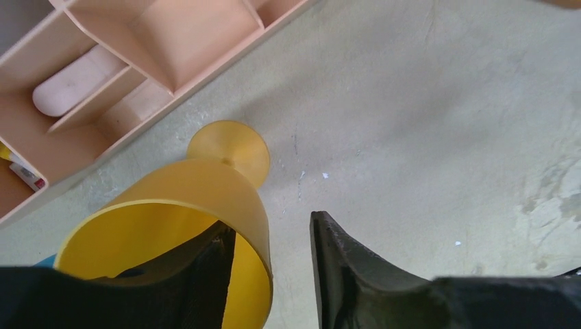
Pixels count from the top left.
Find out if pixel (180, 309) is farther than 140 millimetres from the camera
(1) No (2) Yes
1
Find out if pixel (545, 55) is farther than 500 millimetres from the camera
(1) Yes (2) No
2
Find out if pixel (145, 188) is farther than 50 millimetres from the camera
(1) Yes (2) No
1
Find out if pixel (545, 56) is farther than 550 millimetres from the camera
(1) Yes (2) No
2
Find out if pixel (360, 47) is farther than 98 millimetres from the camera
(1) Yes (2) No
1
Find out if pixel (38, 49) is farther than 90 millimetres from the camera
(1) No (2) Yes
2
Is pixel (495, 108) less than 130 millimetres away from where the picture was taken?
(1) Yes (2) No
2
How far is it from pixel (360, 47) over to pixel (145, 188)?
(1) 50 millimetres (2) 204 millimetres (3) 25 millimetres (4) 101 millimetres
2
